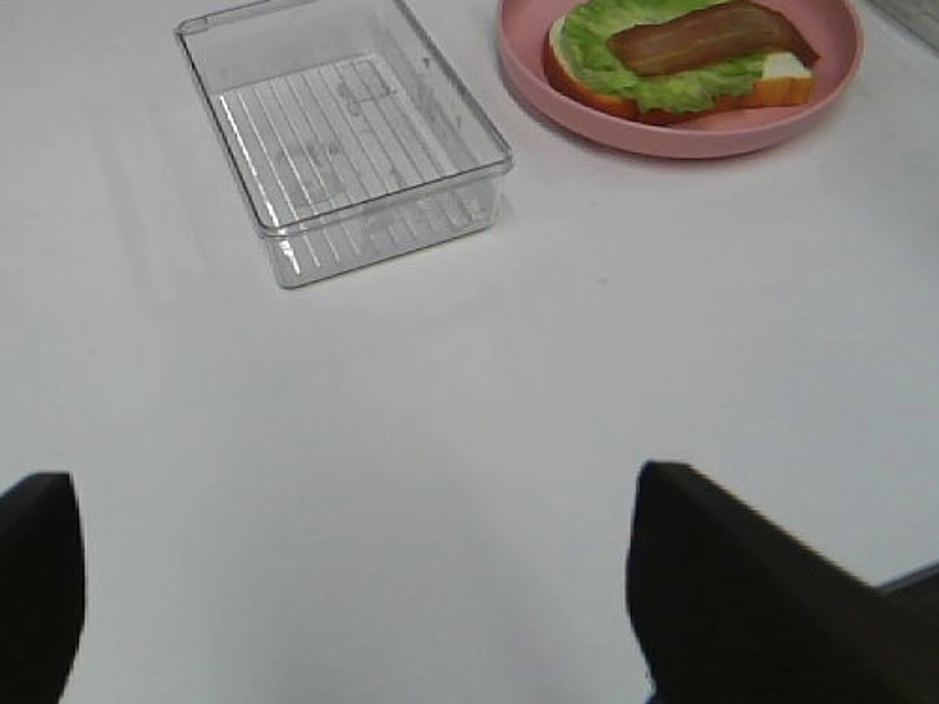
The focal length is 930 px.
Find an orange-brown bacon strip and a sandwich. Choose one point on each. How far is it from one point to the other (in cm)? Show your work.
Orange-brown bacon strip: at (729, 29), depth ≈ 53.6 cm
Sandwich: at (646, 55), depth ≈ 53.2 cm
Difference across the image ≈ 5.1 cm
Depth difference = 53.6 - 53.2 = 0.4 cm
Straight-line distance = √(difference across the image² + depth difference²) = √(5.1² + 0.4²) = 5.1 cm
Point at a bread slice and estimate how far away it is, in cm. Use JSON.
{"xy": [783, 85], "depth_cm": 52.5}
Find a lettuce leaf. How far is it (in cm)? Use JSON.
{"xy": [621, 8], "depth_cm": 57.0}
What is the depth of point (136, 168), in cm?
54.0
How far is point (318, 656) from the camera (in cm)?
35.3
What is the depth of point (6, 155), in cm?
55.3
